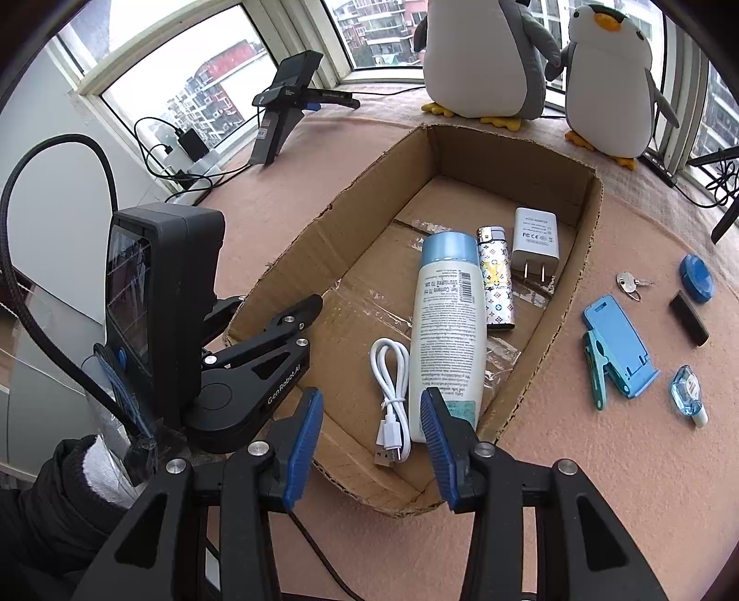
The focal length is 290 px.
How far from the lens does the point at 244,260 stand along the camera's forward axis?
0.944 feet

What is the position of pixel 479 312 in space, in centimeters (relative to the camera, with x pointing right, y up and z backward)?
(6.6, 0.2, -16.8)

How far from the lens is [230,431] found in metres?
0.105

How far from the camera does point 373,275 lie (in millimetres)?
230

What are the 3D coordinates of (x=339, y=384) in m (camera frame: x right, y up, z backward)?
(-0.023, -0.049, -0.199)

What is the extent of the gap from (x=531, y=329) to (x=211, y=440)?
8.00 inches

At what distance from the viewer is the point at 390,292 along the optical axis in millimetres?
220

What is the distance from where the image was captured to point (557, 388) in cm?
15.8

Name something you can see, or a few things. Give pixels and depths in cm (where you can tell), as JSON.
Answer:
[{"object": "patterned lighter", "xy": [497, 282], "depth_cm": 18.4}, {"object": "blue round lid", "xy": [697, 273]}, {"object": "white adapter", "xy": [536, 241], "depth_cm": 17.7}, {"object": "teal clip", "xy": [598, 375], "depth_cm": 14.3}, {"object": "coiled white USB cable", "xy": [393, 393]}, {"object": "black block", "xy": [688, 318]}]

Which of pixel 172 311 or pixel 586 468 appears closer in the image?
pixel 172 311

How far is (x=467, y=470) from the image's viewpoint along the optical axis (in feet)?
0.231

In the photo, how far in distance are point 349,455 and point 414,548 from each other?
8.1cm

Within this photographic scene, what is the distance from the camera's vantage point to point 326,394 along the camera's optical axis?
0.199m

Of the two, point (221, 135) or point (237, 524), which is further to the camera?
point (221, 135)

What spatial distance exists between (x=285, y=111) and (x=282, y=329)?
0.362 m

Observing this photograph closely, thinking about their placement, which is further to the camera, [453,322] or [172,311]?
[453,322]

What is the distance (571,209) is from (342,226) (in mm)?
196

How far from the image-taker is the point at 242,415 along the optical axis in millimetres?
111
